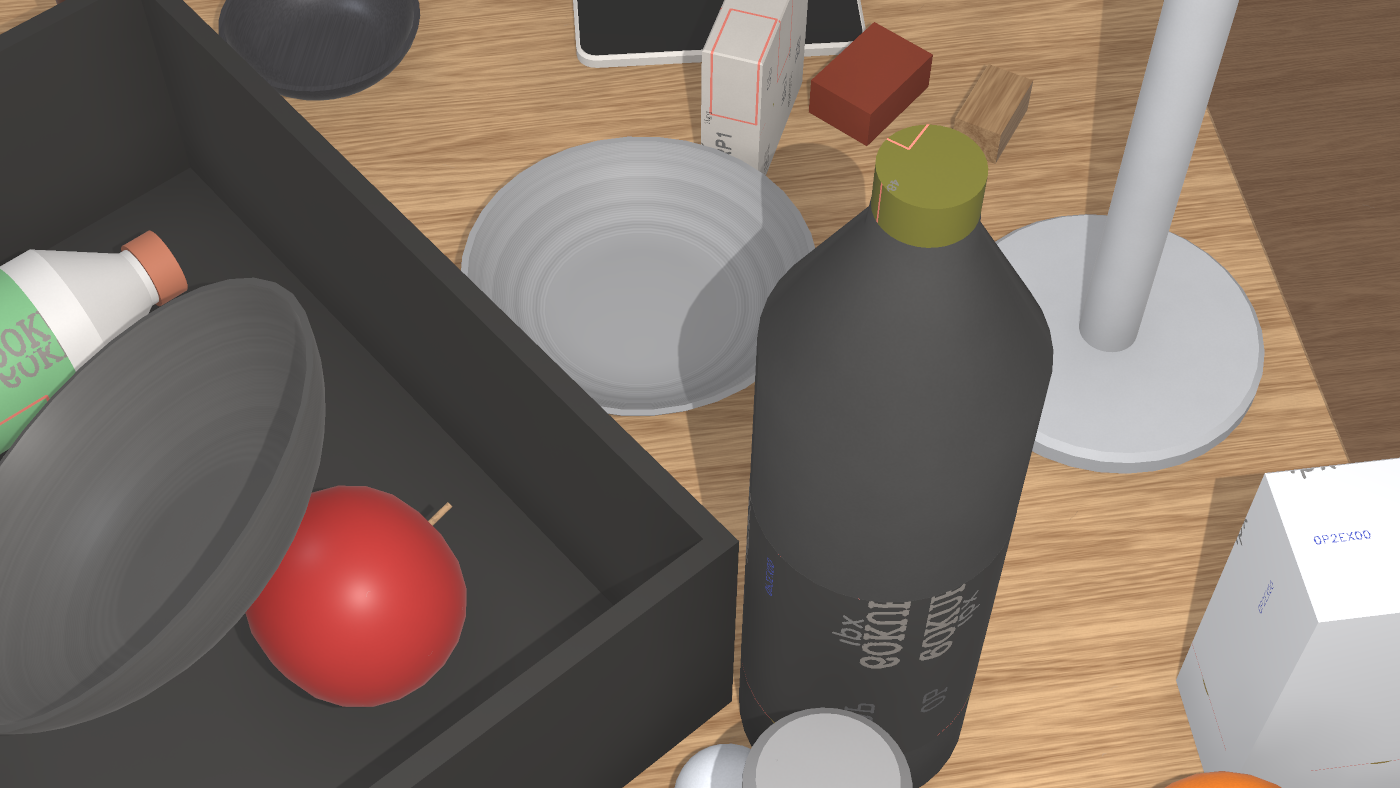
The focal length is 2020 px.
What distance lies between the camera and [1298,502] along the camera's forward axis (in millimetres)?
667

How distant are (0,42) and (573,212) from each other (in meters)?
0.254

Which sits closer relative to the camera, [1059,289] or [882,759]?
[882,759]

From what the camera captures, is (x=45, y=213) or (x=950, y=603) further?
(x=45, y=213)

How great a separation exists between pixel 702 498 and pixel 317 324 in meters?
0.191

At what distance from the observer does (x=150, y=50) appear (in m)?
0.881

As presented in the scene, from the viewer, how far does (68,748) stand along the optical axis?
0.773 meters

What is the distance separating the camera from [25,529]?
30.84 inches

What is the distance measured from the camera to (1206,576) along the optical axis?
82.5 centimetres

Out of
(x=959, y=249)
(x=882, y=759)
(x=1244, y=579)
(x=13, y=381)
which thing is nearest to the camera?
(x=959, y=249)

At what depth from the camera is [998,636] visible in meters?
0.808

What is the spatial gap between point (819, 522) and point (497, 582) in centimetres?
23.8

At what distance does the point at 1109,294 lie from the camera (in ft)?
2.769

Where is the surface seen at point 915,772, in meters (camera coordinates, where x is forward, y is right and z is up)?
(0.754, 0.080, -0.141)

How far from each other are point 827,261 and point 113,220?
1.534ft

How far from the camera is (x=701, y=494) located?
84.6cm

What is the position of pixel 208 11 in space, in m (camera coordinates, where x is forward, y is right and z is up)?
(1.009, -0.245, 0.191)
